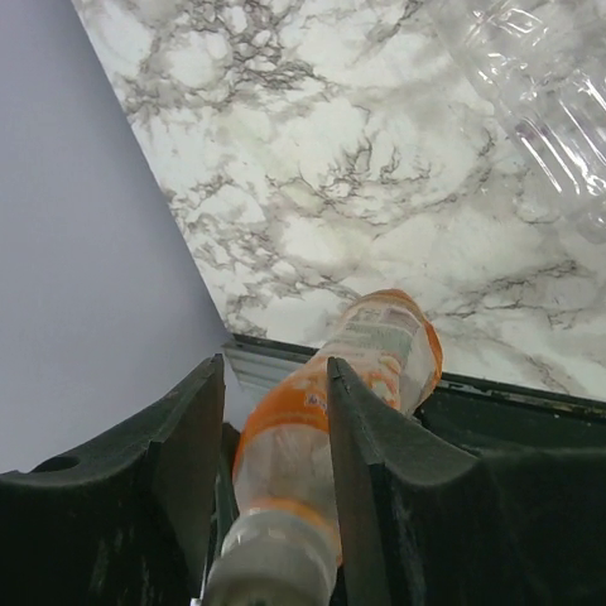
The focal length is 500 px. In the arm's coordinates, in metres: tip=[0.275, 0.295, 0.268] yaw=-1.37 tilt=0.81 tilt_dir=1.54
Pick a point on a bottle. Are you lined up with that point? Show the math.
Bottle: at (588, 123)
Going straight down, the gripper lands at: (598, 135)
Error right in the image: about -0.007 m
Error up in the image: about 0.006 m
Image right, in the arm's axes = (cos(yaw), sin(yaw)) = (cos(-1.37), sin(-1.37)) = (0.199, -0.980)
Image up, in the arm's axes = (-sin(yaw), cos(yaw)) = (0.980, 0.199)
Move = error right * image right + error up * image up = -0.007 * (0.199, -0.980) + 0.006 * (0.980, 0.199) = (0.004, 0.008) m
New position = tip + move = (0.275, 0.295) + (0.004, 0.008) = (0.279, 0.303) m
Length of the move = sqrt(0.004^2 + 0.008^2) = 0.009 m
Lined up (within 0.02 m)? 0.009 < 0.02, so yes
